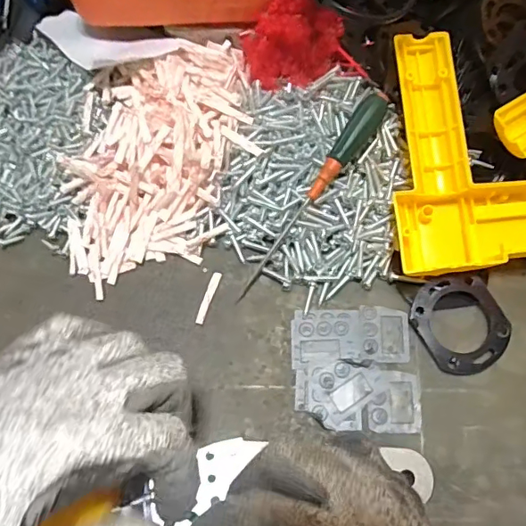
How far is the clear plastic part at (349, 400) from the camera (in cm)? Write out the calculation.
Opposite edges: (294, 391), (420, 401)
Real span parallel to the image plane ≈ 7.1 cm
Apparent span = √((420 − 294)² + (401 − 391)²) = 126 px
Focal length ≈ 500 px
Distance = focal length × real span / apparent span = 500 × 7.1 / 126 = 28.2 cm
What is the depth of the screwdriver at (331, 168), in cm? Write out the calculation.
Opposite edges: (370, 92), (243, 296)
Real span parallel to the image plane ≈ 14.6 cm
Apparent span = √((370 − 243)² + (296 − 92)²) = 240 px
Distance = focal length × real span / apparent span = 500 × 14.6 / 240 = 30.4 cm
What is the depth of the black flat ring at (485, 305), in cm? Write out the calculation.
Opposite edges: (431, 280), (489, 367)
Real span parallel to the image plane ≈ 6.1 cm
Apparent span = √((489 − 431)² + (367 − 280)²) = 105 px
Distance = focal length × real span / apparent span = 500 × 6.1 / 105 = 29.0 cm
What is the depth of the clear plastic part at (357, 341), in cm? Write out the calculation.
Opposite edges: (291, 341), (409, 334)
Real span parallel to the image plane ≈ 6.9 cm
Apparent span = √((409 − 291)² + (341 − 334)²) = 118 px
Distance = focal length × real span / apparent span = 500 × 6.9 / 118 = 29.2 cm
